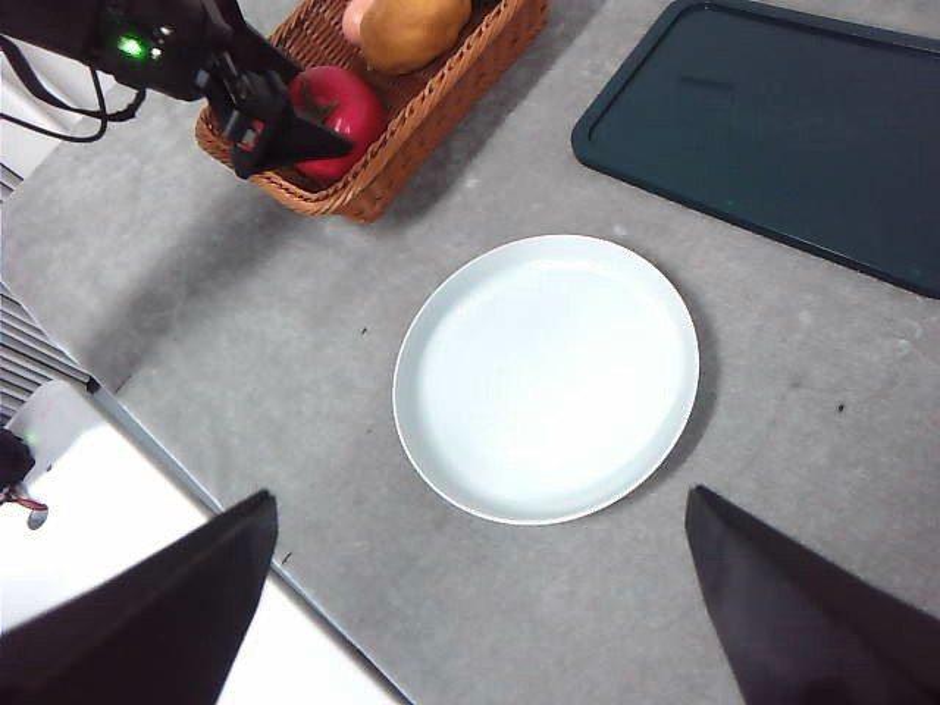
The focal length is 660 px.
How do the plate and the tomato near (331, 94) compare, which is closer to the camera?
Should be the plate.

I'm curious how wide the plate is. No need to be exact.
Roughly 0.18 m.

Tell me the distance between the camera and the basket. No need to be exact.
It's roughly 0.46 m from the lens.

